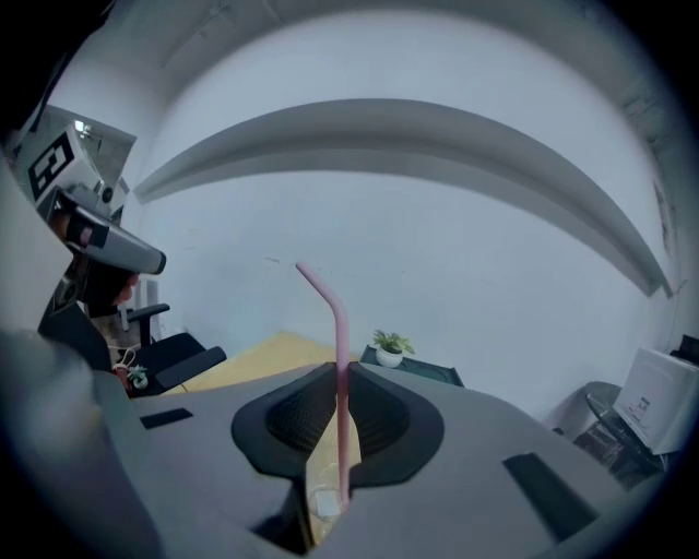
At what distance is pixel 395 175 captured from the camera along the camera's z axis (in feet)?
1.539

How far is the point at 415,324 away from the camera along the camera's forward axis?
18.58 inches

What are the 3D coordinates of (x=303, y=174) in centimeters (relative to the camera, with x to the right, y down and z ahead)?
(-17.1, -38.7, 53.5)

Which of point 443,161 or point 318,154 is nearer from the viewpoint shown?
point 443,161

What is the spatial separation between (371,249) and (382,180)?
0.230 meters

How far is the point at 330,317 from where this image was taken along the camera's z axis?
0.530 meters

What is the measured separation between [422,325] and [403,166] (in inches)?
20.13

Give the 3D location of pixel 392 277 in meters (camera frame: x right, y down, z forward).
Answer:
(0.128, -0.004, 0.483)

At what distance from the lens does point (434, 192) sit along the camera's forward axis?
0.447 meters

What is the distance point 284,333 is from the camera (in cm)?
54.5

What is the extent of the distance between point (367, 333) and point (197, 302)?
2.977ft

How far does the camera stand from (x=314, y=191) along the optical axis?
0.529 metres

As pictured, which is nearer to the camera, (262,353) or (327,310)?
(262,353)

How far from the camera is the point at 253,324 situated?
606 millimetres

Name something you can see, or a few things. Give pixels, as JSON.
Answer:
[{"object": "straw", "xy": [341, 360]}]

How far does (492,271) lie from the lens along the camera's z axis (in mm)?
416

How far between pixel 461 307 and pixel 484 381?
30.1cm

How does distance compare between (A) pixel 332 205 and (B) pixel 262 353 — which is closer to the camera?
(B) pixel 262 353
